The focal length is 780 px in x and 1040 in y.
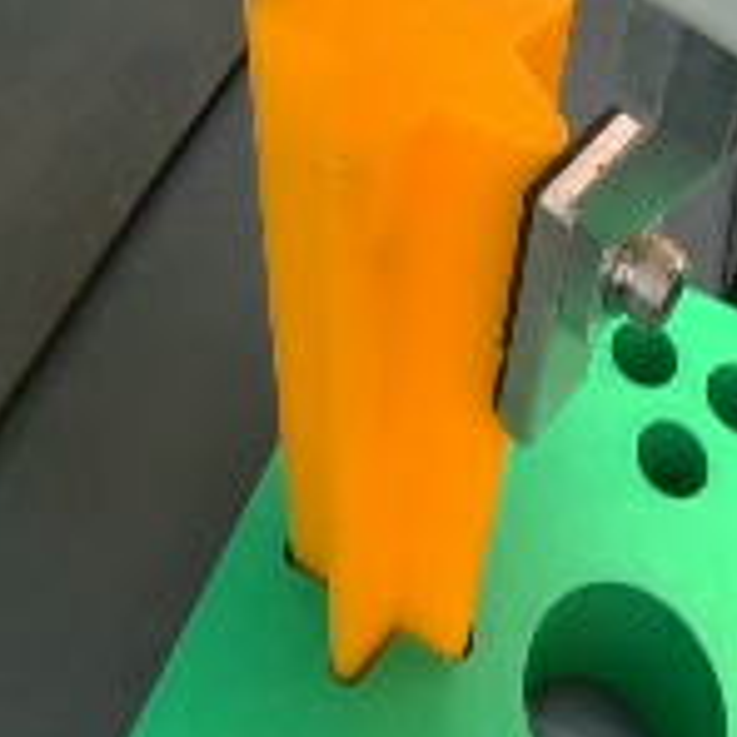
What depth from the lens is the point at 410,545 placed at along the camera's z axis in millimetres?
177

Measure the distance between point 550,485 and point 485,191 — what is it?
5.04 inches

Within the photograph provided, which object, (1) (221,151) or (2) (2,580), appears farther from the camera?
(1) (221,151)

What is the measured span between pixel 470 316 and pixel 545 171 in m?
0.025

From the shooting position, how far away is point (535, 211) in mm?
109

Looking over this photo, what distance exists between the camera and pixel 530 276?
0.116m

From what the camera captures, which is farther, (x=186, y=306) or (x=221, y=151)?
(x=221, y=151)

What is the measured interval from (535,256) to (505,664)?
0.381 ft

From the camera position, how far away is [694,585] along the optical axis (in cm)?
21.5

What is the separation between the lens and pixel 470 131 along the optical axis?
11.4cm

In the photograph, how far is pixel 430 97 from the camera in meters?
0.116

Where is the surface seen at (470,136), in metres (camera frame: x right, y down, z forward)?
(0.015, -0.025, 0.115)

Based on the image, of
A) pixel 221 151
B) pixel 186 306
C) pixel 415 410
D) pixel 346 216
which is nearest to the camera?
pixel 346 216

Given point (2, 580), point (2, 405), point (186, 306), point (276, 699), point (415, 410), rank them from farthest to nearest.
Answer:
point (186, 306), point (2, 405), point (2, 580), point (276, 699), point (415, 410)

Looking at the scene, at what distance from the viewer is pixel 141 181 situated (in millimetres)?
356

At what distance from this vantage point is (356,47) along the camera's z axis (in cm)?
12.1

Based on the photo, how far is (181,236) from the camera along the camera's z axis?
1.156 feet

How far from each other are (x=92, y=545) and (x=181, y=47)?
19.2cm

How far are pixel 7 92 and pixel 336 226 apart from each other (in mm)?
252

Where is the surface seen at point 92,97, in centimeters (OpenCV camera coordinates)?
(-11.9, -8.7, 34.1)

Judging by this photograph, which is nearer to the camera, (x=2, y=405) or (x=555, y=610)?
(x=555, y=610)

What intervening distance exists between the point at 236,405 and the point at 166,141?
11.6cm

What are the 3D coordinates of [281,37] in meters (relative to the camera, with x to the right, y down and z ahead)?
(-0.013, -0.038, 0.122)
